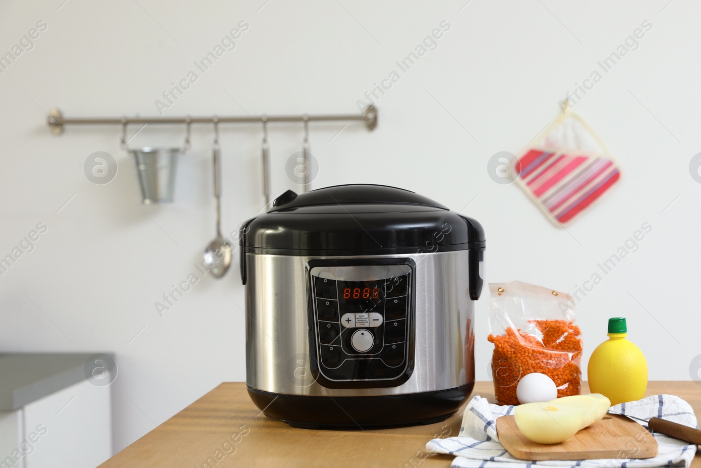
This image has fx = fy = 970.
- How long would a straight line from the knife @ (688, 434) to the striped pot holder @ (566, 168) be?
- Somewhere around 1.130 m.
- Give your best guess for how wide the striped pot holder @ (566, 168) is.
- About 0.204 m, judging by the image.
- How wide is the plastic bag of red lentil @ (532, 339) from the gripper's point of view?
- It measures about 0.106 m.
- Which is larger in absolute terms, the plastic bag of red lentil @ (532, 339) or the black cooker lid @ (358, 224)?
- The black cooker lid is the larger one.
